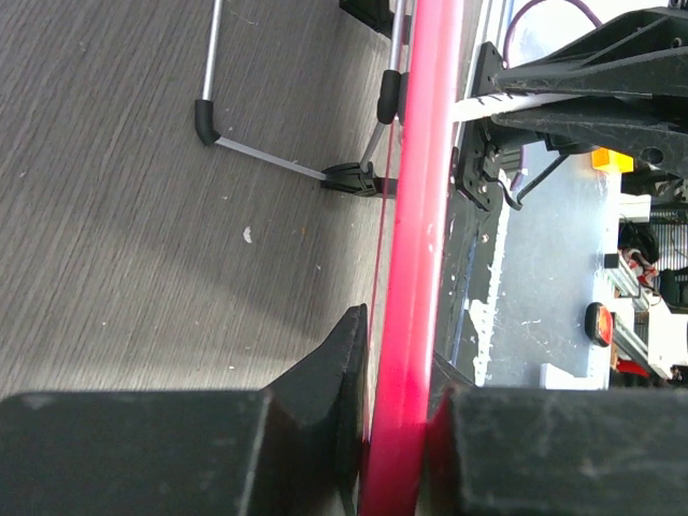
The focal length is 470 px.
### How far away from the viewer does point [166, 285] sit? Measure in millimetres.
approx. 264 millimetres

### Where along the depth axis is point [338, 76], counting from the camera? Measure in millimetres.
approx. 366 millimetres

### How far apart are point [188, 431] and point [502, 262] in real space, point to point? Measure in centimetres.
approx. 54.9 centimetres

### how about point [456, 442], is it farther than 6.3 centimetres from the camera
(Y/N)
N

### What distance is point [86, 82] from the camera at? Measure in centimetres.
approx. 24.1 centimetres

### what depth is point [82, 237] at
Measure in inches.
approx. 9.3 inches

